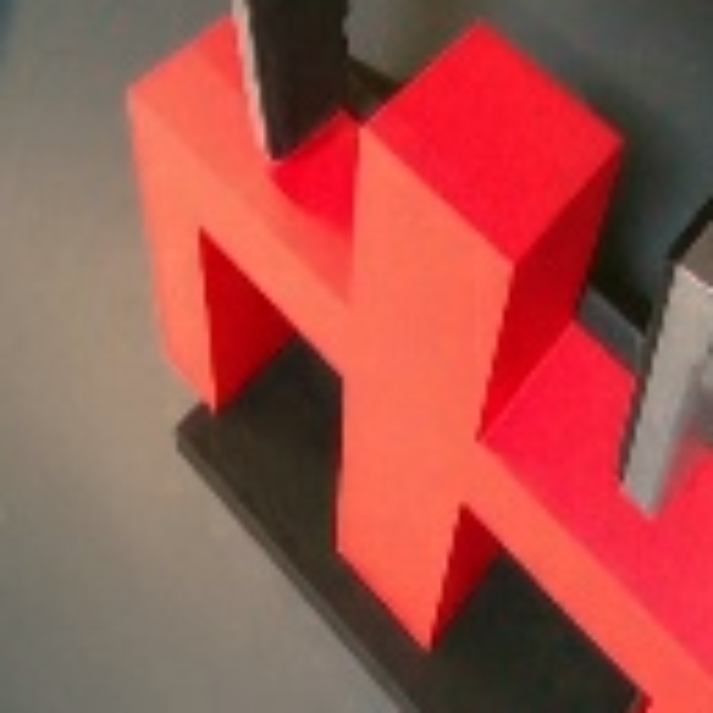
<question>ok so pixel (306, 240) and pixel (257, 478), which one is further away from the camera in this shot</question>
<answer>Pixel (257, 478)</answer>
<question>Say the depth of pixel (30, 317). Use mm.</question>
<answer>Approx. 305 millimeters</answer>
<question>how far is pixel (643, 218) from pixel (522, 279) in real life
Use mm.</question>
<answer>Approx. 90 millimeters</answer>
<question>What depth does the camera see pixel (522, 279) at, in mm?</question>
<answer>Approx. 127 millimeters</answer>
